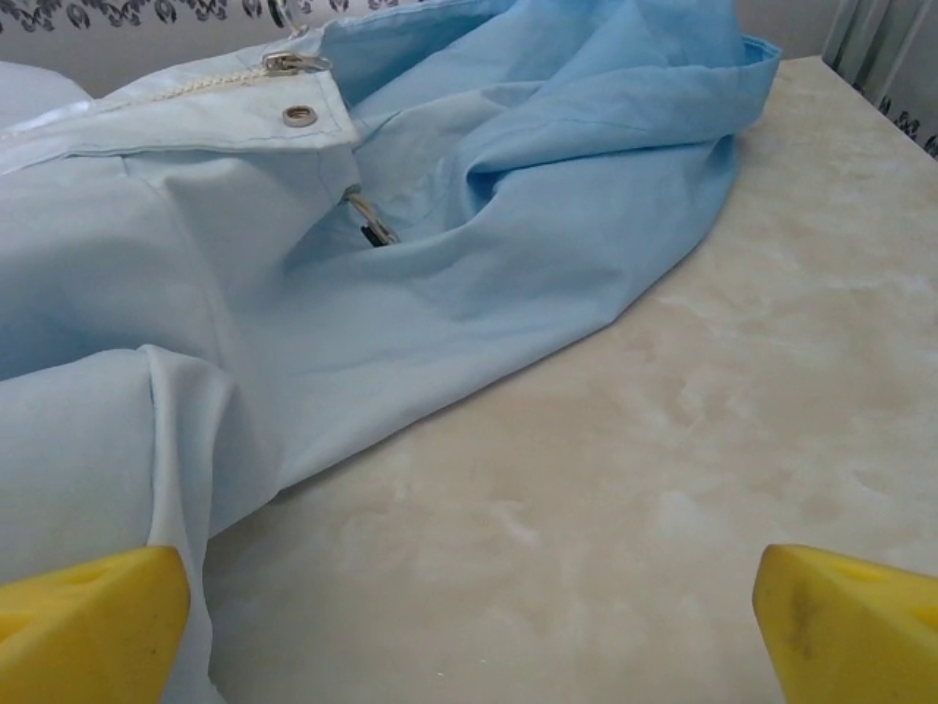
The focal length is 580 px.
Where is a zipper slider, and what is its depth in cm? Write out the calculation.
Position in the image: (282, 62)
Endpoints: (263, 63), (331, 63)
Size in the image = 331 − 263 = 68 px
Physical size ≈ 2.6 cm
Distance = focal length × physical size ÷ size in the image = 580 × 2.6 ÷ 68 = 22.2 cm
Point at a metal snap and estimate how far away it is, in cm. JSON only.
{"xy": [298, 116], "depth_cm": 19.0}
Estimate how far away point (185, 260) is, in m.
0.156
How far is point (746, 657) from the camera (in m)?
0.147
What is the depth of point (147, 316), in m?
0.149
